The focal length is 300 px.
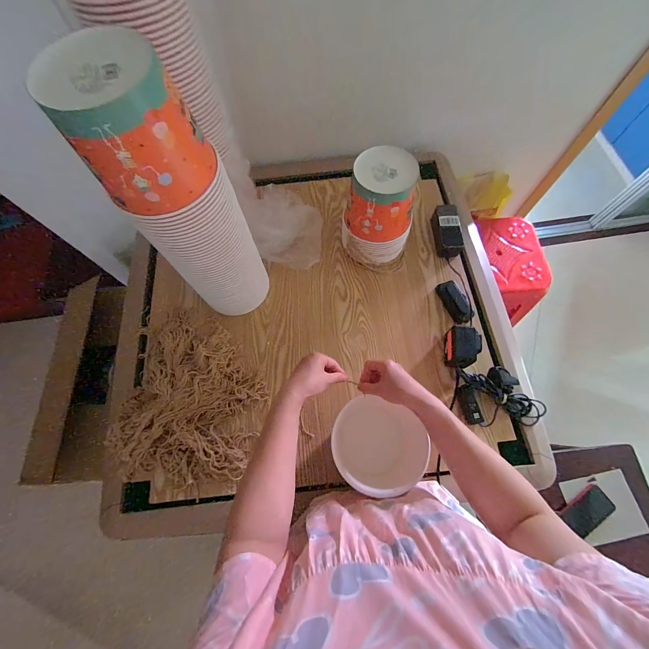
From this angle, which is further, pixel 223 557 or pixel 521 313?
pixel 521 313

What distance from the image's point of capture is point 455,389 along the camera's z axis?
0.63 meters

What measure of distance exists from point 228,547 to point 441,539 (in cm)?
24.7

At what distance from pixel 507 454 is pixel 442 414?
0.30 metres

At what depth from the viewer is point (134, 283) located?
756mm

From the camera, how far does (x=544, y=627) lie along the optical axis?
21.4 centimetres

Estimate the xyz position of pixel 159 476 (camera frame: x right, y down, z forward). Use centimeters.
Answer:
(-33.2, 30.5, 59.7)

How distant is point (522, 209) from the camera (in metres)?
1.26

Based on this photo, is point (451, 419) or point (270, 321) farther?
point (270, 321)

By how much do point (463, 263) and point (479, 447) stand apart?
0.50m

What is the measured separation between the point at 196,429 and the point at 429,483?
0.47 meters

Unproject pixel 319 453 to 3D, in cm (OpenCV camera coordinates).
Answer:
(-1.1, 26.9, 61.8)

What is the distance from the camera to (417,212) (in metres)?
0.81

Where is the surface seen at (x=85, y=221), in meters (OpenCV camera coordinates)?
(-0.737, -0.319, 0.918)

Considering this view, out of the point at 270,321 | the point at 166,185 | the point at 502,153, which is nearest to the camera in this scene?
the point at 166,185

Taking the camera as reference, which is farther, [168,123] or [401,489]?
[401,489]

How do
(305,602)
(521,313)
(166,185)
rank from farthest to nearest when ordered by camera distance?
1. (521,313)
2. (166,185)
3. (305,602)

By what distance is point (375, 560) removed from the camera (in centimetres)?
29.5

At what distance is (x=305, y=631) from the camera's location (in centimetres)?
23.4

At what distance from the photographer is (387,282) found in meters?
0.75

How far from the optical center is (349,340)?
0.70 metres

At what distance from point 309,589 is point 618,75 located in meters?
1.45

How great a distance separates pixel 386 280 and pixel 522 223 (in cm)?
62.1
